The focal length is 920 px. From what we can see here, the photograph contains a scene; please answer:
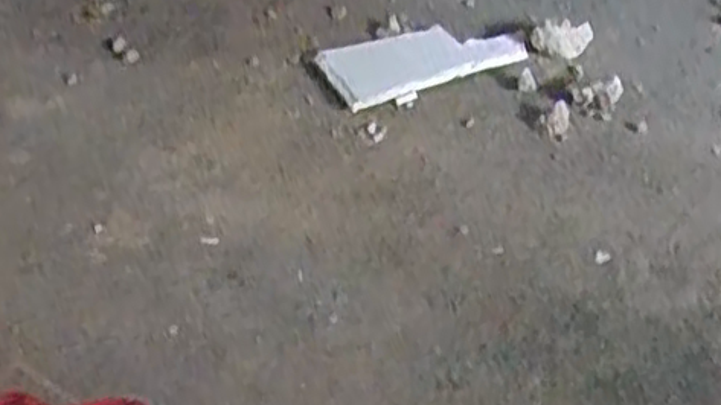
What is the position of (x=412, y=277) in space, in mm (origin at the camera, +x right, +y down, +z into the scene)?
(44, 64, 777)

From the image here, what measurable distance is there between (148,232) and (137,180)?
0.256ft

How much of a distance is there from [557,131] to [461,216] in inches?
6.33

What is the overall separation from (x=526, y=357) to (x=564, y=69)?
40.0 cm

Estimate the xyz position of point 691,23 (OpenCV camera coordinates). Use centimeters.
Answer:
(40.1, -21.7, 108.8)

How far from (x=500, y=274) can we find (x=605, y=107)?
0.266 metres

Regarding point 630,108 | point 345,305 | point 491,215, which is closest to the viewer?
point 345,305

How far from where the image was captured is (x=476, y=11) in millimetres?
1103

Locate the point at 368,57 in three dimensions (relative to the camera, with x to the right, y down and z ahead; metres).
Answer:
(0.009, -0.160, 1.011)

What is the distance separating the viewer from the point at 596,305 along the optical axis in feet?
2.452

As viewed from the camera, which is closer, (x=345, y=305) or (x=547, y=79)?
(x=345, y=305)

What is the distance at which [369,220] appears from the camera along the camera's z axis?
0.819 m

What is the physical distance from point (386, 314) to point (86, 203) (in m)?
0.288

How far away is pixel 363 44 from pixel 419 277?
0.351 meters

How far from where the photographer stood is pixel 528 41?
1.019 m

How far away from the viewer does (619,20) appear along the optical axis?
108.0 centimetres

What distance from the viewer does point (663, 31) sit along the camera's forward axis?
3.522ft

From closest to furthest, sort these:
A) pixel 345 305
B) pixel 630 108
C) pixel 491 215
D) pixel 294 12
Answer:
pixel 345 305 → pixel 491 215 → pixel 630 108 → pixel 294 12

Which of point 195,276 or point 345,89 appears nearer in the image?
point 195,276

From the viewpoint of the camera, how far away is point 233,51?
40.98 inches

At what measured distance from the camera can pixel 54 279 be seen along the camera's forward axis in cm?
80.3

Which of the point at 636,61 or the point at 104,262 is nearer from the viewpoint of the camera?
the point at 104,262

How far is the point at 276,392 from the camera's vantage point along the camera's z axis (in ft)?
2.282
